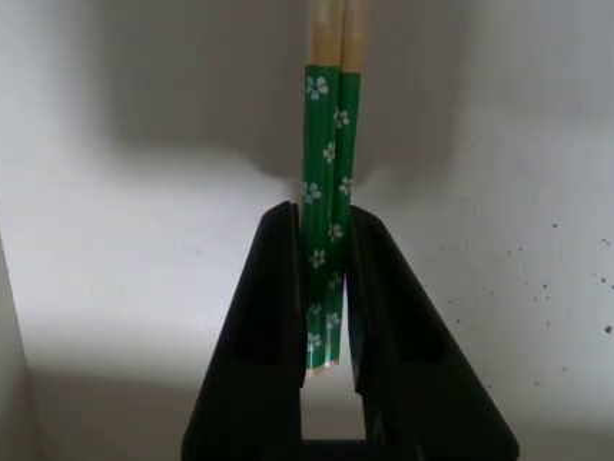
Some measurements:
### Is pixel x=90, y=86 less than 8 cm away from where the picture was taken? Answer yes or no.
No

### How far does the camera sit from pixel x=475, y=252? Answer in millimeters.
144 mm

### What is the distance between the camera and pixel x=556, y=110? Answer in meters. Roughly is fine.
0.12 m

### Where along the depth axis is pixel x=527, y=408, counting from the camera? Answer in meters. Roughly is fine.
0.17 m

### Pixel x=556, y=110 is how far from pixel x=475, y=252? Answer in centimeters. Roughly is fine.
4 cm

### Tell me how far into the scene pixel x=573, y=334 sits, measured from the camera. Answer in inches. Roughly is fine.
6 in

